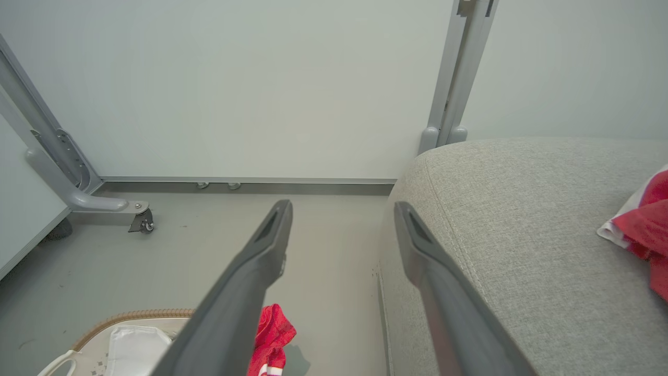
<question>Straight-line distance, the spot at (199, 168) to the spot at (95, 126) (metres)?</question>
<answer>Close to 0.290 m.</answer>
<question>The spot at (368, 331) from the spot at (194, 250), distance (metres)?</question>
<answer>~0.493 m</answer>
<question>So is the spot at (95, 126) further from the camera than 0.41 m, would you say? Return a boolean.</question>
<answer>true</answer>
<question>Straight-line distance, the spot at (362, 272) to the spot at (448, 295) (metres)?</question>
<answer>About 0.573 m apart.</answer>
<question>Of the spot at (199, 168) and the spot at (368, 331), which has the smaller depth?</question>
<answer>The spot at (368, 331).</answer>
<question>Can you tell how far the spot at (362, 272) is from the camera (metres)?</question>
<answer>It's 0.623 m away.</answer>
